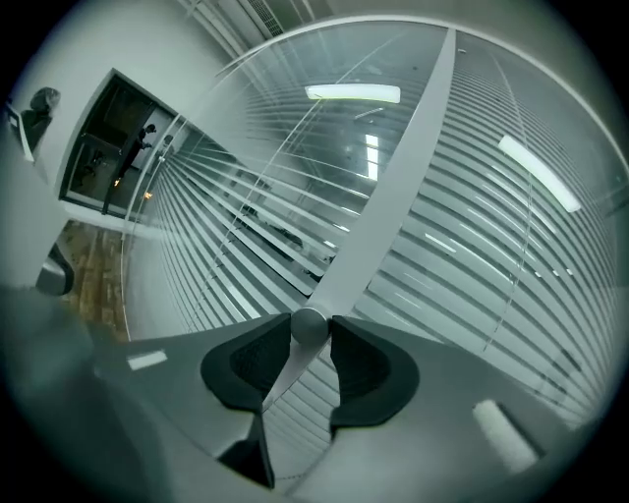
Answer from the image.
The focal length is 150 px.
Input: Less than 0.25 meters between the lens and the pale post @ (392, 195)?
(a) Yes
(b) No
Output: (a) Yes
Input: how far away is the point at (196, 316) from the camera in this shot
(a) 0.408 meters
(b) 0.209 meters
Output: (b) 0.209 meters
Input: Along the viewing direction, how far away is the small round grey knob @ (309, 323)?
(a) 0.102 meters
(b) 0.072 meters
Output: (a) 0.102 meters
Input: Depth reading at the point at (297, 375)?
(a) 1.129 meters
(b) 0.112 meters
(c) 0.522 meters
(d) 0.242 meters
Output: (b) 0.112 meters
Input: Could you estimate how far the point at (230, 296) is from the camera?
(a) 0.075 meters
(b) 0.303 meters
(c) 0.190 meters
(d) 0.119 meters
Output: (c) 0.190 meters
Input: Where along the depth axis is the point at (284, 317), counting from the camera?
(a) 0.094 meters
(b) 0.137 meters
Output: (a) 0.094 meters
